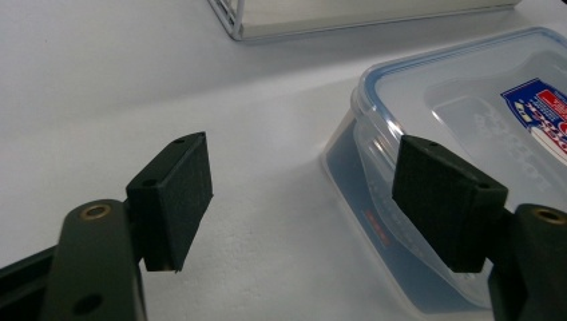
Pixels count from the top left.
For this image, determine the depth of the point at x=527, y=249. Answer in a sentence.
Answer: In camera coordinates, the point at x=527, y=249 has a depth of 6.3 centimeters.
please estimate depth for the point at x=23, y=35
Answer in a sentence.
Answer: Relative to the camera, the point at x=23, y=35 sits at a depth of 17.3 centimeters.
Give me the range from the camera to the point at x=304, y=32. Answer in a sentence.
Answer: The distance between the camera and the point at x=304, y=32 comes out to 24.4 centimeters.
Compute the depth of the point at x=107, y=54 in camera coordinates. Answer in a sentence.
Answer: The image puts the point at x=107, y=54 at a depth of 18.2 centimeters.
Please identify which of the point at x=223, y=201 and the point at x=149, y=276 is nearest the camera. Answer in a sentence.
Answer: Of the point at x=149, y=276 and the point at x=223, y=201, the one nearer the lens is the point at x=149, y=276.
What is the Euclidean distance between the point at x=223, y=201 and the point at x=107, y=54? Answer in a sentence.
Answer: distance from the point at x=223, y=201 to the point at x=107, y=54 is roughly 12.2 centimeters
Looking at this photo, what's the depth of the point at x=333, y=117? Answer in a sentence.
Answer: From where the picture was taken, the point at x=333, y=117 is about 20.6 centimeters away.
